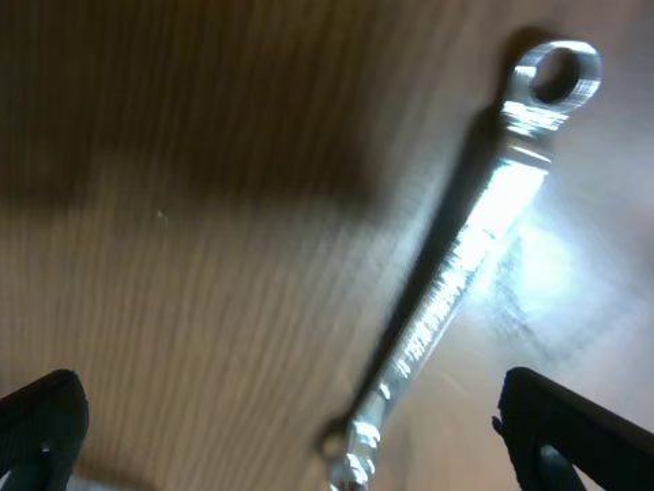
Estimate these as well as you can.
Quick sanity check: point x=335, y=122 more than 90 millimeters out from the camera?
yes
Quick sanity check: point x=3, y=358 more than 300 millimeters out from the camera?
no
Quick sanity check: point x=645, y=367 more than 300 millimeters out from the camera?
no
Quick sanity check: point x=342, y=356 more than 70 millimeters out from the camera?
yes
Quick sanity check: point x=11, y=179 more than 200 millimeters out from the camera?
no
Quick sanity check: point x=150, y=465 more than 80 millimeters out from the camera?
yes
